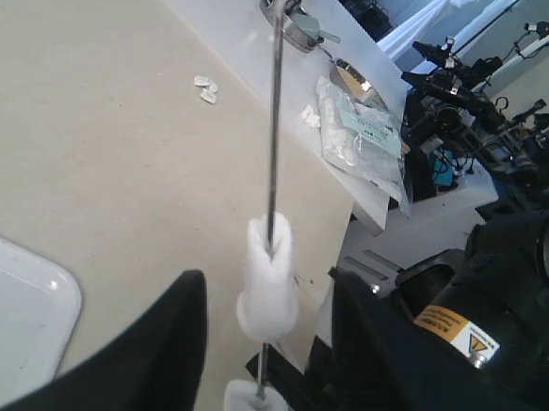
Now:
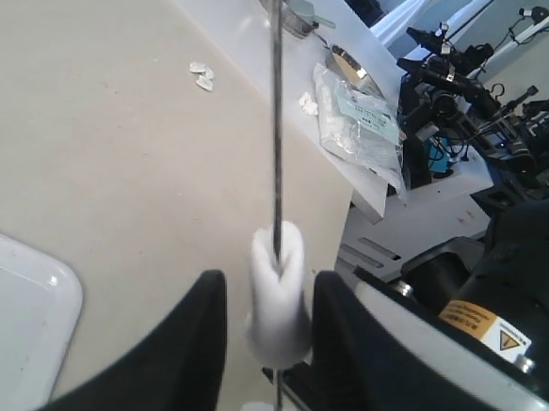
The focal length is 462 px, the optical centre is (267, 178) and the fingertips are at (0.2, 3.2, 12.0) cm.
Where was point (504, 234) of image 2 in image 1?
[482, 245]
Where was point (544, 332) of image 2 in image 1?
[512, 337]
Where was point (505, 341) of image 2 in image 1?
[474, 344]
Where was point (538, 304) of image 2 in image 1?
[508, 311]
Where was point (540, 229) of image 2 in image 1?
[514, 240]
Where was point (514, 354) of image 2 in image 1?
[481, 356]
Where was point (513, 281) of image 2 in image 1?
[485, 289]
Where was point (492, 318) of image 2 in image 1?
[464, 322]
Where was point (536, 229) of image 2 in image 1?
[510, 239]
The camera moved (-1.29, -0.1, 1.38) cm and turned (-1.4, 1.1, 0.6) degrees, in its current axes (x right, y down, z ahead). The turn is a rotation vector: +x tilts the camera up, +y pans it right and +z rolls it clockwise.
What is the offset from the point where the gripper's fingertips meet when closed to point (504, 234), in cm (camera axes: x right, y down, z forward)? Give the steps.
In image 1: (482, 245)
Lens distortion: small
With the camera's turn undone = (482, 245) rotated by (1.4, -1.1, -0.6) degrees = (471, 231)
Disparity in x = 471 - 504 = -33 px
Pixels from centre = 471 - 267 = 204 px
Depth = (focal length * move right - pixels from centre * move ahead) / disparity = (462 * (-1.29) - 204 * 1.38) / (-33) = (-595.98 - 281.52) / (-33) = -877.5 / (-33) = 26.6 cm
Right of the camera = (x - centre x) * depth / focal length = (504 - 267) * 26.6 / 462 = 13.6 cm
Down from the camera = (y - centre y) * depth / focal length = (234 - 178) * 26.6 / 462 = 3.2 cm
Offset = (right, down, depth) - fingertips = (13.6, 3.2, 26.6) - (0.2, 3.2, 12.0) = (13.4, 0.0, 14.6) cm
Would closing now pinch that exact spot? no
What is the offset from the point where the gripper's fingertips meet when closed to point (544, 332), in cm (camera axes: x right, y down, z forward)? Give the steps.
In image 1: (512, 337)
Lens distortion: small
With the camera's turn undone = (512, 337) rotated by (1.4, -1.1, -0.6) degrees = (500, 321)
Disparity in x = 500 - 544 = -44 px
Pixels from centre = 500 - 267 = 233 px
Depth = (focal length * move right - pixels from centre * move ahead) / disparity = (462 * (-1.29) - 233 * 1.38) / (-44) = (-595.98 - 321.54) / (-44) = -917.52 / (-44) = 20.9 cm
Right of the camera = (x - centre x) * depth / focal length = (544 - 267) * 20.9 / 462 = 12.5 cm
Down from the camera = (y - centre y) * depth / focal length = (332 - 178) * 20.9 / 462 = 7.0 cm
Offset = (right, down, depth) - fingertips = (12.5, 7.0, 20.9) - (0.2, 3.2, 12.0) = (12.3, 3.8, 8.9) cm
Would closing now pinch that exact spot? no
